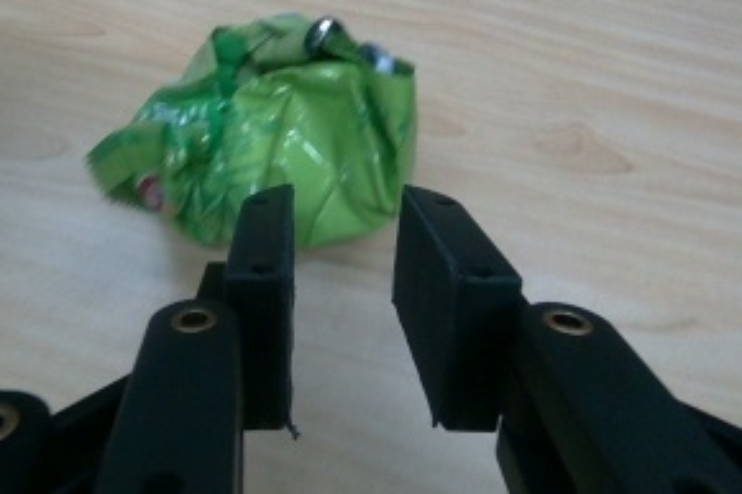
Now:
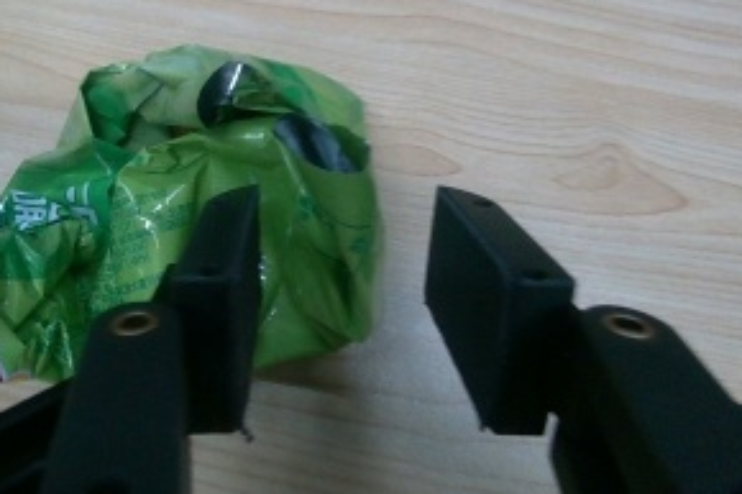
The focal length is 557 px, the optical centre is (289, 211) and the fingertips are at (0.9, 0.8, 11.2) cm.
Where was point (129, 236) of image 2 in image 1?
[237, 136]
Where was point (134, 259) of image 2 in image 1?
[240, 152]
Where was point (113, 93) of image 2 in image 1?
[236, 39]
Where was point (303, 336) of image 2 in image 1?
[350, 219]
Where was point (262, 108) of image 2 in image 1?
[341, 52]
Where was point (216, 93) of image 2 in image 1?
[313, 37]
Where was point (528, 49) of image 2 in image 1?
[520, 54]
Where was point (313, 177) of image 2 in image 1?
[373, 92]
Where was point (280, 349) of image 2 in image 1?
[331, 230]
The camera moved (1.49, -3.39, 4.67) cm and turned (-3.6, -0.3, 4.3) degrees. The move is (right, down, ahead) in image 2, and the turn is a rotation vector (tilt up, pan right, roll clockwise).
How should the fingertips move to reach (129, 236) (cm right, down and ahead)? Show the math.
In image 1: (237, 136)
Lens distortion: small
Corrected for the turn = (237, 136) rotated by (3.6, 0.3, -4.3) degrees = (233, 104)
Parallax in y = 104 - 236 = -132 px
Pixels from centre = 104 - 211 = -107 px
Depth = (focal length · move down - pixels from centre · move ahead) / parallax = (557 · (-3.39) - (-107) · 4.67) / (-132) = (-1888.23 - (-499.69)) / (-132) = -1388.54 / (-132) = 10.5 cm
Right of the camera = (x - centre x) · depth / focal length = (129 - 289) · 10.5 / 557 = -3.0 cm
Down from the camera = (y - centre y) · depth / focal length = (236 - 211) · 10.5 / 557 = 0.5 cm
From the fingertips = (right, down, depth) - fingertips = (-3.0, 0.5, 10.5) - (0.9, 0.8, 11.2) = (-3.9, -0.3, -0.7) cm
Would the fingertips close on that exact spot? maybe
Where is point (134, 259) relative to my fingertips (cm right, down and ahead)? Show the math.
In image 1: (240, 152)
Lens distortion: small
Corrected for the turn = (240, 152) rotated by (3.6, 0.3, -4.3) degrees = (237, 120)
Parallax in y = 120 - 259 = -139 px
Pixels from centre = 120 - 211 = -91 px
Depth = (focal length · move down - pixels from centre · move ahead) / parallax = (557 · (-3.39) - (-91) · 4.67) / (-139) = (-1888.23 - (-424.97)) / (-139) = -1463.26 / (-139) = 10.5 cm
Right of the camera = (x - centre x) · depth / focal length = (134 - 289) · 10.5 / 557 = -2.9 cm
Down from the camera = (y - centre y) · depth / focal length = (259 - 211) · 10.5 / 557 = 0.9 cm
From the fingertips = (right, down, depth) - fingertips = (-2.9, 0.9, 10.5) - (0.9, 0.8, 11.2) = (-3.8, 0.1, -0.7) cm
Would the fingertips close on that exact spot? maybe
